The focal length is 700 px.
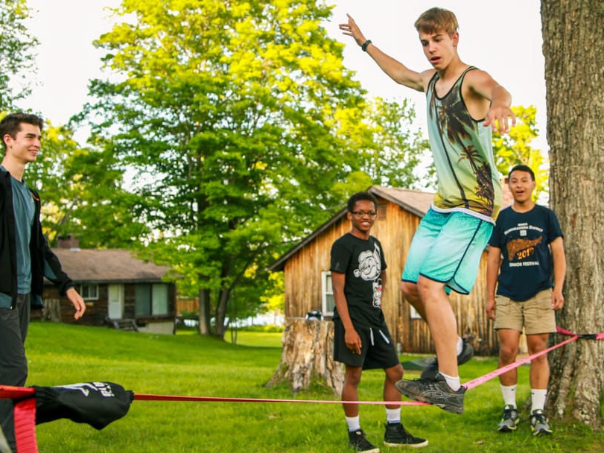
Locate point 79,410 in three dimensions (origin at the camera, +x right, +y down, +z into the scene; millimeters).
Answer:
(-987, 814, 3099)

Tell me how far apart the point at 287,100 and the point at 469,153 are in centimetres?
2508

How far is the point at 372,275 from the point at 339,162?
24.0m

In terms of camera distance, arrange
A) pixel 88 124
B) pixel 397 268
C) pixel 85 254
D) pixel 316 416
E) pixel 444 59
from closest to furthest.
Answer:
pixel 444 59
pixel 316 416
pixel 397 268
pixel 88 124
pixel 85 254

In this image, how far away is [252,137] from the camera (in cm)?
2876

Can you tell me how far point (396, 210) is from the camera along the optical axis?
25.9 meters

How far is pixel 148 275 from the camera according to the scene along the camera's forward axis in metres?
44.1

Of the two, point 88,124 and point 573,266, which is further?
point 88,124

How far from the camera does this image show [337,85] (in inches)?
1172

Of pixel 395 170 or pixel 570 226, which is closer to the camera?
pixel 570 226

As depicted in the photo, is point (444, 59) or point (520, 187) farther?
point (520, 187)

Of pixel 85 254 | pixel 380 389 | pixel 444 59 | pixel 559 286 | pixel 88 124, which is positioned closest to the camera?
pixel 444 59

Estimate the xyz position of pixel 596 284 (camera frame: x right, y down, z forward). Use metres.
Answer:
(2.48, 0.49, 5.83)

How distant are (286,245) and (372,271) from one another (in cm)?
2502

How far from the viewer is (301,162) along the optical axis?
29.4 metres

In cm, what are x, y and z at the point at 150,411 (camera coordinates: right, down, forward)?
(-159, 194, 733)

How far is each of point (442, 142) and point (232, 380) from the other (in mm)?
7475

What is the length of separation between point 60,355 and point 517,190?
1827cm

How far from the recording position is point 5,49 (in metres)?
28.7

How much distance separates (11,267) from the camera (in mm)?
4357

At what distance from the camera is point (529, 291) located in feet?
19.0

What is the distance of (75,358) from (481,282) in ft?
43.1

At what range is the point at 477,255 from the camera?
14.4 feet
